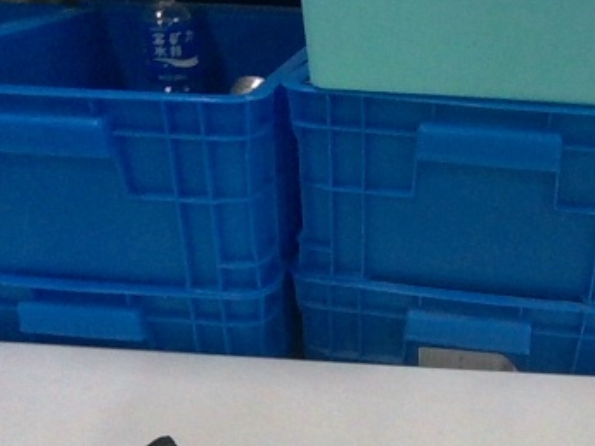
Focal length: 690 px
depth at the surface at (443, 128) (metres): 0.505
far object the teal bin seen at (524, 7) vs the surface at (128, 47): surface at (128, 47)
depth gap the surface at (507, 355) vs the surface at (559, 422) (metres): 0.091
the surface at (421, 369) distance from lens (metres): 0.547
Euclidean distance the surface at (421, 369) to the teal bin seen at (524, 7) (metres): 0.280
